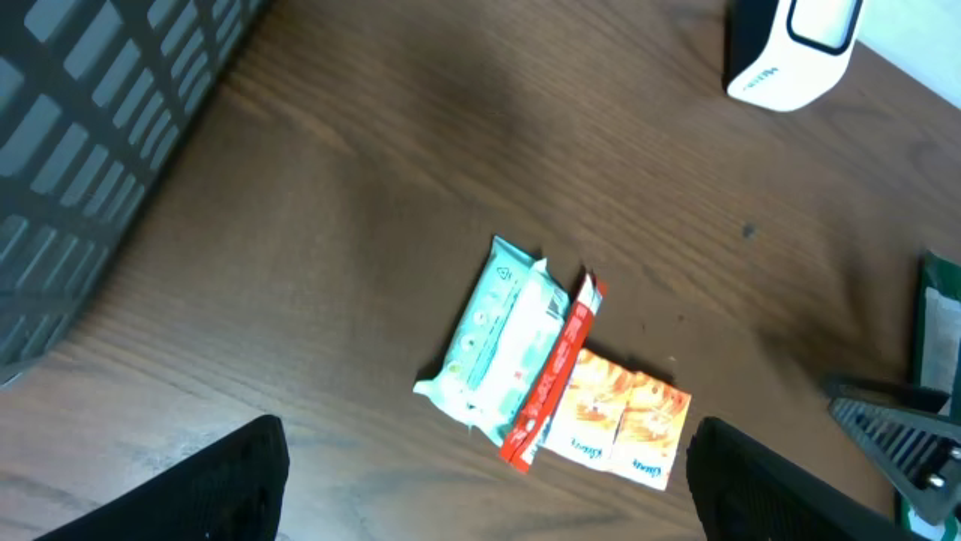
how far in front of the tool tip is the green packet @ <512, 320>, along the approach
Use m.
around 0.218m
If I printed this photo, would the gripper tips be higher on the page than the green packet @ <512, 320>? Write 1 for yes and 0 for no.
0
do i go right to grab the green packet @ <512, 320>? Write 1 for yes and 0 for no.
1
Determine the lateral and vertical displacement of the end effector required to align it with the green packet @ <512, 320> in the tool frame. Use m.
0.020m right; 0.107m down
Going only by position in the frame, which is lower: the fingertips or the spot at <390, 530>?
the spot at <390, 530>
